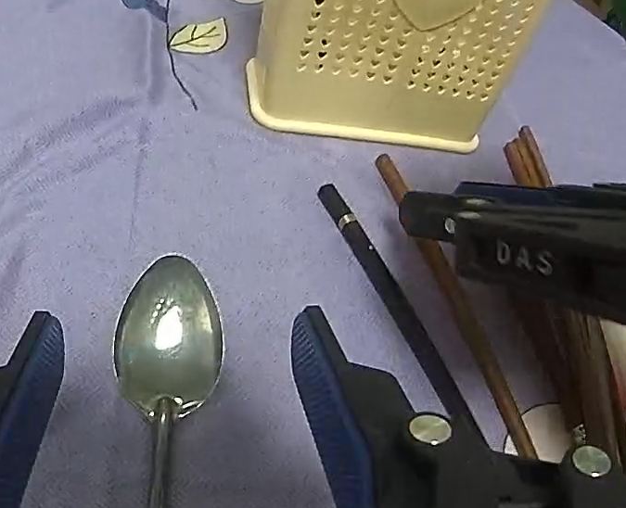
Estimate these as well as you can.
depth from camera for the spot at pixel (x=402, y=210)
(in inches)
9.3
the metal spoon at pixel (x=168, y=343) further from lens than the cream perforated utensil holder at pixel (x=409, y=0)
No
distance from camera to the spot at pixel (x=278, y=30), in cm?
23.9
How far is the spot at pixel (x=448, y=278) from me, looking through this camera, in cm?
24.5
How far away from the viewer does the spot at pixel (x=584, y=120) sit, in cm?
37.8
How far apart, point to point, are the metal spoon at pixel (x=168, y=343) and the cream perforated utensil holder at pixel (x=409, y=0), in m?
0.172
